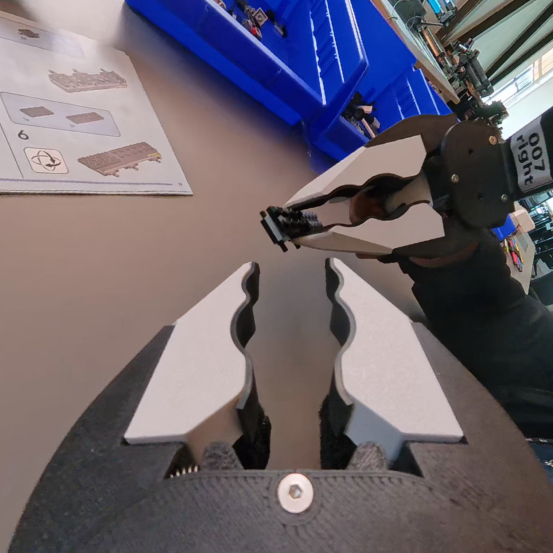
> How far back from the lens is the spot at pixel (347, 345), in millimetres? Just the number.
83
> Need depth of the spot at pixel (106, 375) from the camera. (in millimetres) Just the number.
148
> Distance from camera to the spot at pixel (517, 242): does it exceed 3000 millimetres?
nope
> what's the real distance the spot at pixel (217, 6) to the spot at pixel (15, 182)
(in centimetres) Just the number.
22.4
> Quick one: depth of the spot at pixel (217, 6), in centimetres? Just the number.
26.9
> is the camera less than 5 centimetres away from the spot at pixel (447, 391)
nope
